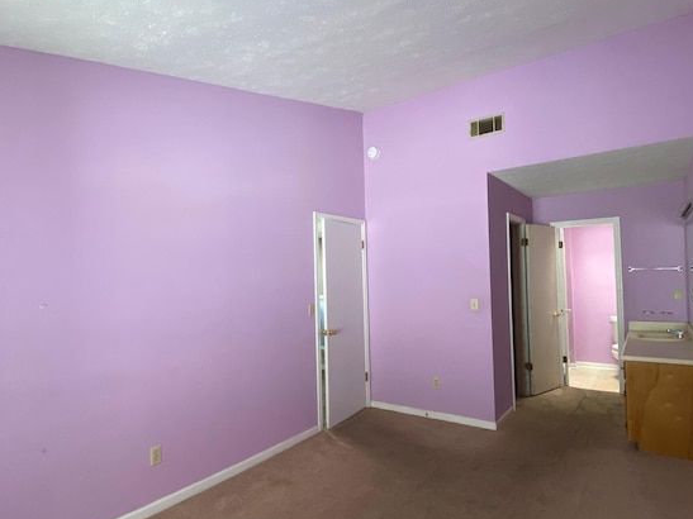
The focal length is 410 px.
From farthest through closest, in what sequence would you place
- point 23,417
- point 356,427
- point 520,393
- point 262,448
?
point 520,393, point 356,427, point 262,448, point 23,417

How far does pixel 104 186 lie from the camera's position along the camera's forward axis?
234 cm

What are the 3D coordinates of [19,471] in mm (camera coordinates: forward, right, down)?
(1962, -1589, 1032)

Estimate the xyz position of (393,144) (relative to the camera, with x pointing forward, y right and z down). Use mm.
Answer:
(4112, 464, -1136)

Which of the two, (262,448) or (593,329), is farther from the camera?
(593,329)

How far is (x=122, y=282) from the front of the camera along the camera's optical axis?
238 centimetres

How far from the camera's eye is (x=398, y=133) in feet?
13.4

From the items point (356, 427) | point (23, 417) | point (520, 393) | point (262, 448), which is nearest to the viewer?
point (23, 417)

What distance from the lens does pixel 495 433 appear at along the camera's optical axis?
137 inches

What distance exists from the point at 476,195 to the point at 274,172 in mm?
1776

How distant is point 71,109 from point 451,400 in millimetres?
3617

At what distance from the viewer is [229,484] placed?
9.03ft

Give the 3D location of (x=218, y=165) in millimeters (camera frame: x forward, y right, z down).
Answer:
(2940, -914, -671)

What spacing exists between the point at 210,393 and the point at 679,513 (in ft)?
9.44

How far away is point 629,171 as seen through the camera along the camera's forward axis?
3693mm

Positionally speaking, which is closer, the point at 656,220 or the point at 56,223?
the point at 56,223

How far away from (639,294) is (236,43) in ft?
14.7

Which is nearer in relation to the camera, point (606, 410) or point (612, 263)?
point (606, 410)

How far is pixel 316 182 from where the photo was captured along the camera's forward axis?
370 cm

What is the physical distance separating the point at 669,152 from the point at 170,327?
3.80m

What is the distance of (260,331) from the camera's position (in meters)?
3.13

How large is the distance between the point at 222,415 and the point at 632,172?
4024mm

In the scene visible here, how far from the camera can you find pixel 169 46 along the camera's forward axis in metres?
2.37
